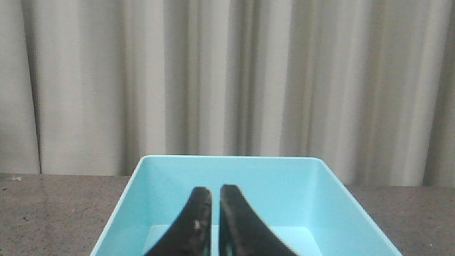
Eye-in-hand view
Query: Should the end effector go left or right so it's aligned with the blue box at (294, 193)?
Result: Right
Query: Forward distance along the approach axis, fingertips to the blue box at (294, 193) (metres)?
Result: Approx. 0.339 metres
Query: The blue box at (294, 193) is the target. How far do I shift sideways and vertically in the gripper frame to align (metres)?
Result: 0.114 metres right, then 0.190 metres down
